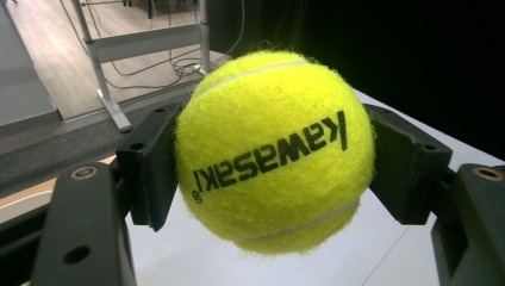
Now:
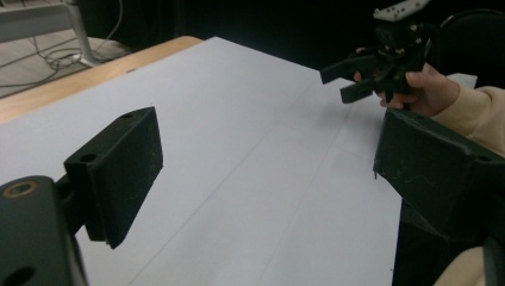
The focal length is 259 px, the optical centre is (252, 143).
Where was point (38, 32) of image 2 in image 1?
[174, 46]
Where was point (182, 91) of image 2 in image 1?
hidden
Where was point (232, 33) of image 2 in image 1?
[346, 64]
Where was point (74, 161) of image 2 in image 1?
on the gripper
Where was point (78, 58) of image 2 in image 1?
[197, 68]
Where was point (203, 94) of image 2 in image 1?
hidden
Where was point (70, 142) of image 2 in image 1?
hidden
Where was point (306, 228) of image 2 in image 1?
out of view
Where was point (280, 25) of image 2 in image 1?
[405, 64]
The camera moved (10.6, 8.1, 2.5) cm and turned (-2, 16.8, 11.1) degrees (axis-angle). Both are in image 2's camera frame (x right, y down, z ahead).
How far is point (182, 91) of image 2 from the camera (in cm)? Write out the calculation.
Same point in image 1: hidden, so can't triangulate
Depth: about 46.3 cm
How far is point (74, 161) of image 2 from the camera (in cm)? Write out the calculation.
Same point in image 1: it moves with the camera, so can't triangulate
Depth: about 6.3 cm
